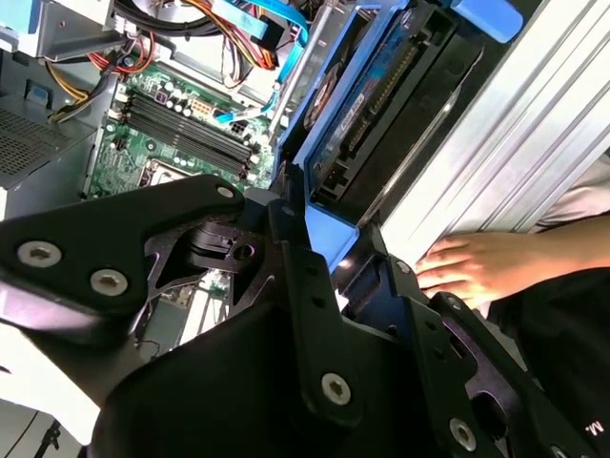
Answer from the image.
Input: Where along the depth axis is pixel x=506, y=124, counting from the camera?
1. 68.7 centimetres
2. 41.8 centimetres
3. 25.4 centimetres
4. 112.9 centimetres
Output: 2
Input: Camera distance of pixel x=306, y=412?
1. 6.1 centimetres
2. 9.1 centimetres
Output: 1
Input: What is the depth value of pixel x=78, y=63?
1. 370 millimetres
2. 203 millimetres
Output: 1
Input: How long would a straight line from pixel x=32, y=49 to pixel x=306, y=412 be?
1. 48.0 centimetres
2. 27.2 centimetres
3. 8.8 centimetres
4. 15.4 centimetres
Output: 2
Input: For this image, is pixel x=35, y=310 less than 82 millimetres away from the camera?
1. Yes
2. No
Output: 1
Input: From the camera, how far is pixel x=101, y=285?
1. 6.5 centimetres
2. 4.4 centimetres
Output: 1
